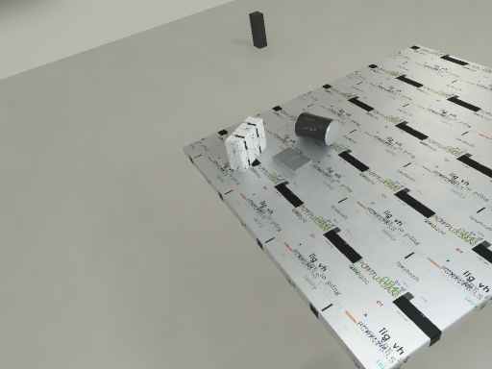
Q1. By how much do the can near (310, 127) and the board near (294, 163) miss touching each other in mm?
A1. about 50 millimeters

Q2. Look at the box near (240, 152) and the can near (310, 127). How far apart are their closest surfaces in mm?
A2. about 87 millimeters

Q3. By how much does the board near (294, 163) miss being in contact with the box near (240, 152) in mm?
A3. about 51 millimeters

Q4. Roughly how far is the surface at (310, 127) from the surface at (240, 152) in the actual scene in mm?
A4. about 217 millimeters

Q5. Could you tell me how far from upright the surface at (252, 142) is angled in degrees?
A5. about 0°

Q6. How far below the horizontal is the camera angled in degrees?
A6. about 40°

